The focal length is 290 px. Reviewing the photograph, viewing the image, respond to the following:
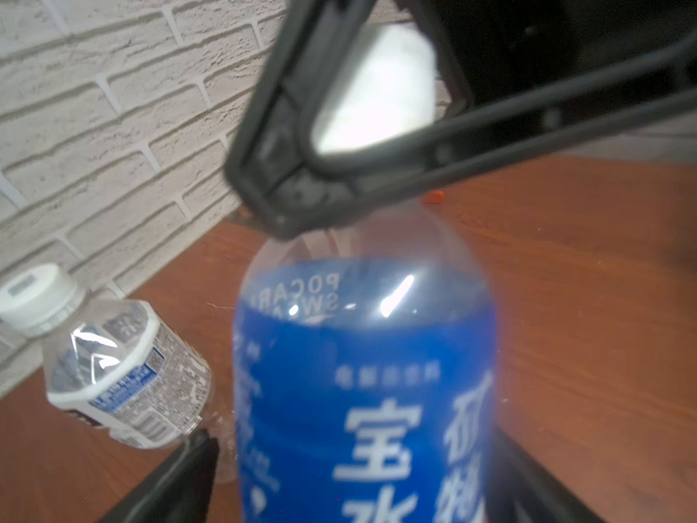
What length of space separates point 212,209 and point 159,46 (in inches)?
10.34

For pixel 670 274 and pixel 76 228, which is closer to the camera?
pixel 670 274

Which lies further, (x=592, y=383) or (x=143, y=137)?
(x=143, y=137)

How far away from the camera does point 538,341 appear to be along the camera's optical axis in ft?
0.953

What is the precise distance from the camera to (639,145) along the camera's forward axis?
47.8 centimetres

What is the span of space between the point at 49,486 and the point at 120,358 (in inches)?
11.42

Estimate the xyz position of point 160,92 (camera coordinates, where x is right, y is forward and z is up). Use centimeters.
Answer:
(-31.6, 50.2, 26.6)

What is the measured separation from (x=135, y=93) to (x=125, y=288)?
11.95 inches

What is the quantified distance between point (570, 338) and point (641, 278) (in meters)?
0.113

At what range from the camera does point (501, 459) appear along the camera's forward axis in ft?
0.242

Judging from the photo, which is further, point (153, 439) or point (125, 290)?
point (125, 290)

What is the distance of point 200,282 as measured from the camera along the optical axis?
0.472m

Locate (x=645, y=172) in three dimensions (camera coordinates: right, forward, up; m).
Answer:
(0.431, 0.428, 0.120)

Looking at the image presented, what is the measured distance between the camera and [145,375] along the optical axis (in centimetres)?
16.4

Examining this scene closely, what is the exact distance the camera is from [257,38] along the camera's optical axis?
61.9 cm

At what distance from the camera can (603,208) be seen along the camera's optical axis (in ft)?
1.293

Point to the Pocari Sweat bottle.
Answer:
[362, 325]

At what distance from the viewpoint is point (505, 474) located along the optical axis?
7.3 cm
